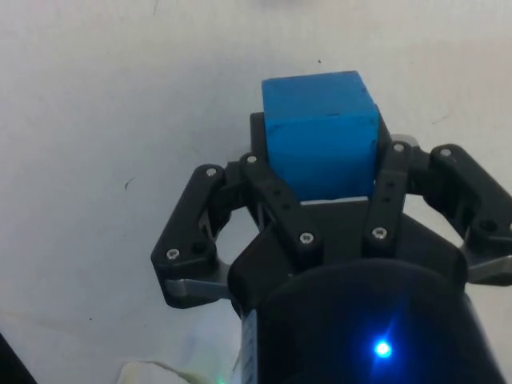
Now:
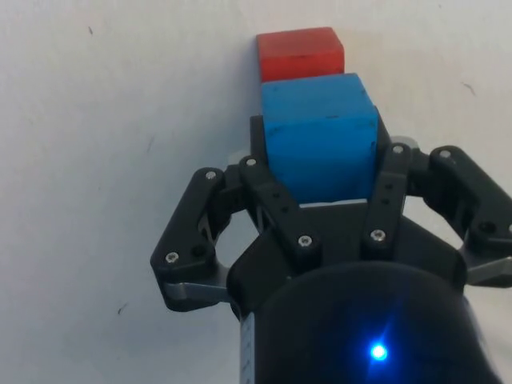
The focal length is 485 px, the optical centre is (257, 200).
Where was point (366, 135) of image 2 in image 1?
moved
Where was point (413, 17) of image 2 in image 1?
out of view
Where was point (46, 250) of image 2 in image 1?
[59, 116]
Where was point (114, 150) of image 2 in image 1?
[123, 12]
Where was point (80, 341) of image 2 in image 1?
[89, 216]
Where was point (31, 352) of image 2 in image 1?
[44, 225]
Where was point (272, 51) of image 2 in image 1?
out of view
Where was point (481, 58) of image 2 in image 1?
out of view
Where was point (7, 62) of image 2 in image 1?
out of view
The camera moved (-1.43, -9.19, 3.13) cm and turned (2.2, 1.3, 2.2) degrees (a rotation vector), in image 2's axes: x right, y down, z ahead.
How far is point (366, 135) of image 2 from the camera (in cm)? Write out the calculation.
Same point in image 1: it moved, so can't triangulate
Depth by eye ≈ 19.2 cm
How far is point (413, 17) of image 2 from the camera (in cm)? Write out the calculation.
Same point in image 1: out of view, so can't triangulate
Depth by eye ≈ 31.3 cm
